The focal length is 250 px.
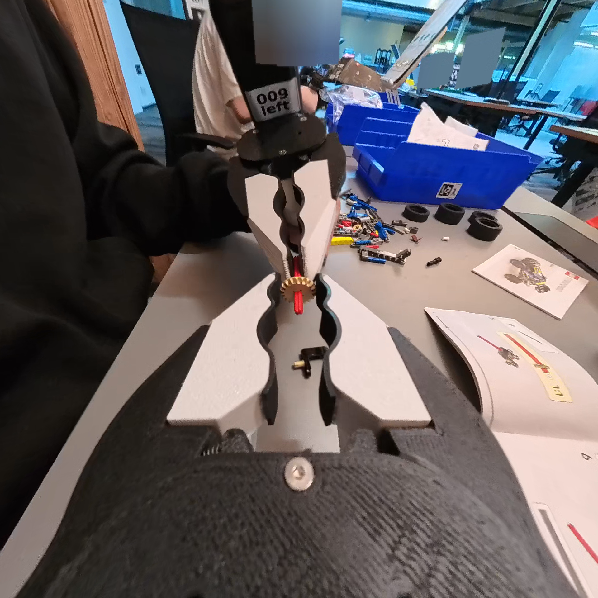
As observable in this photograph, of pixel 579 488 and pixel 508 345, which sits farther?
pixel 508 345

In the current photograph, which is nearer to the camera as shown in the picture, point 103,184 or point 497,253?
point 103,184

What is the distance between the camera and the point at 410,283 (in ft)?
1.007

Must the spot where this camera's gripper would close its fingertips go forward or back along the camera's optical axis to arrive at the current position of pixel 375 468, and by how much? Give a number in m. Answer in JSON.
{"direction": "back", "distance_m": 0.102}

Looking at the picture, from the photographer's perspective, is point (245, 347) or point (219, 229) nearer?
point (245, 347)

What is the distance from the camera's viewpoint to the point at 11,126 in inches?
6.93

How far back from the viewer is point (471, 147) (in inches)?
22.30

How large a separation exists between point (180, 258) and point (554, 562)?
32.2 centimetres

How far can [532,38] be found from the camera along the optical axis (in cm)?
342.5

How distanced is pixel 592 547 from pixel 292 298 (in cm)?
22.2

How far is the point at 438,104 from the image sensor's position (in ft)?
10.014

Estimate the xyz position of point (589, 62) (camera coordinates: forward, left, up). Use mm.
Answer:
(4173, -4836, 3934)

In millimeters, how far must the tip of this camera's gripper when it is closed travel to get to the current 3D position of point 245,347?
77

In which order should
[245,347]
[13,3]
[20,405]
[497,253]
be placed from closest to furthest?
[245,347] → [20,405] → [13,3] → [497,253]

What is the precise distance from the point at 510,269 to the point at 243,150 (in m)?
0.380

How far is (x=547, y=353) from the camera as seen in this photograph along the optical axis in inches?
8.80

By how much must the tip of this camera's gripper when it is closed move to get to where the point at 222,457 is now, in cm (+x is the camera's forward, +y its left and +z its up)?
(-10.1, 1.6, -4.7)

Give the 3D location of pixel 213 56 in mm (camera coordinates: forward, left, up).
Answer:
(1035, 351, 999)

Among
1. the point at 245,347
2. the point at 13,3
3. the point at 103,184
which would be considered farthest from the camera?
the point at 103,184

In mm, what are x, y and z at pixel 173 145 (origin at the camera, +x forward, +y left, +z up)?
(1140, 570, 699)

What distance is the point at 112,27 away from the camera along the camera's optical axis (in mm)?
3021

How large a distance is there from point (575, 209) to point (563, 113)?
2.948 meters

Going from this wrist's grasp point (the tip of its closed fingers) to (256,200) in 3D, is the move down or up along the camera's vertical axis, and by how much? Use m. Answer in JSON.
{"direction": "up", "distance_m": 0.055}

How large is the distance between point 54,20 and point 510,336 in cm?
50.2

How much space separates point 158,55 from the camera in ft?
3.371

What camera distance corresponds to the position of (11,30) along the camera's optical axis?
0.173 metres

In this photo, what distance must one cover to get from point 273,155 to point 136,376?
0.194m
